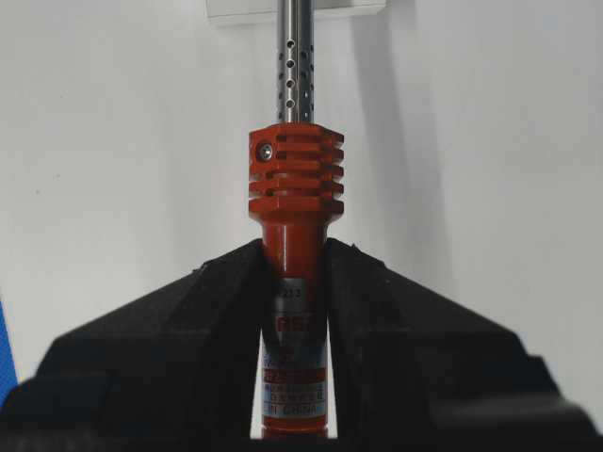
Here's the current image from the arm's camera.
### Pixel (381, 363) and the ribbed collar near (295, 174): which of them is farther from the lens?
Between pixel (381, 363) and the ribbed collar near (295, 174), the greater distance from the camera belongs to the ribbed collar near (295, 174).

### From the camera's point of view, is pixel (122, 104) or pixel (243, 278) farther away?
Of pixel (243, 278) and pixel (122, 104), the one farther from the camera is pixel (122, 104).

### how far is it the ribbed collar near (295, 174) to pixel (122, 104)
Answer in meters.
Going straight from the ribbed collar near (295, 174) to pixel (122, 104) covers 0.084 metres.

